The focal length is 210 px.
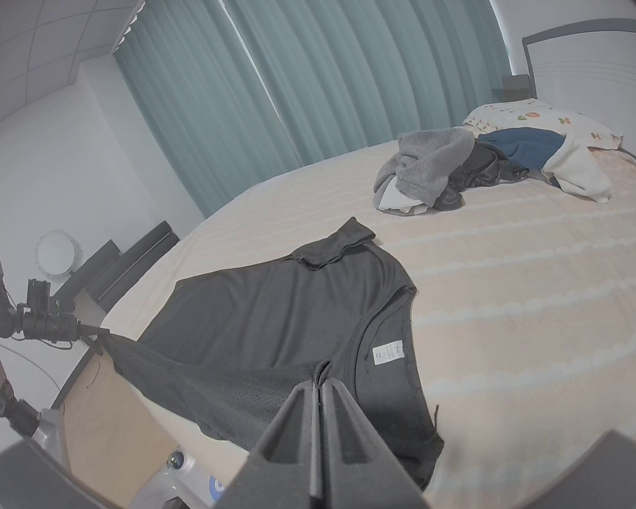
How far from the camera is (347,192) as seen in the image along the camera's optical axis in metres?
0.63

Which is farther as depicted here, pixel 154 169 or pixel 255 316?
pixel 154 169

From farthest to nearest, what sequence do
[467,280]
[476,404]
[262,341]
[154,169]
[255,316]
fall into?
[154,169] → [255,316] → [262,341] → [467,280] → [476,404]

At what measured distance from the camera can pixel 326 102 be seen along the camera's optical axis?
1.38 m

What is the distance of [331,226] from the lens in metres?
0.48

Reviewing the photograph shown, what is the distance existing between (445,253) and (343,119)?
1.52 m

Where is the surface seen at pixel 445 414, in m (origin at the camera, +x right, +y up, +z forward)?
(0.106, -0.128, 0.126)

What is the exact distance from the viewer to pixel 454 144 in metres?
0.34

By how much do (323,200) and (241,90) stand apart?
1583mm

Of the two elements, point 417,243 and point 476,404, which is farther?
point 417,243

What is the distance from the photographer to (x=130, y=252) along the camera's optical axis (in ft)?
5.92

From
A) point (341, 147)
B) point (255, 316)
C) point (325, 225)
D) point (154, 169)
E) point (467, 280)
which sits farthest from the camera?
point (154, 169)

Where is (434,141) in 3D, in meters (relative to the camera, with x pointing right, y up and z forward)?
(0.239, 0.236, 0.379)

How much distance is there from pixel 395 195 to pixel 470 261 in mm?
203

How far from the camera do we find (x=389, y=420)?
0.14 metres

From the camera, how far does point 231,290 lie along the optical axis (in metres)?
0.41

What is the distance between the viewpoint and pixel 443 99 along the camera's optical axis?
1122mm

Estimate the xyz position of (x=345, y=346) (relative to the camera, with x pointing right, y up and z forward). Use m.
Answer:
(0.032, -0.102, 0.220)

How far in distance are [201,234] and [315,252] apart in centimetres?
86.9

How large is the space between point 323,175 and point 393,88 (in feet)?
3.09

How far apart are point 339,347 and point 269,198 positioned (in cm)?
88.9

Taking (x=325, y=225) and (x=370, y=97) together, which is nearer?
(x=325, y=225)

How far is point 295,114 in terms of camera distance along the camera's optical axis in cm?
150.1
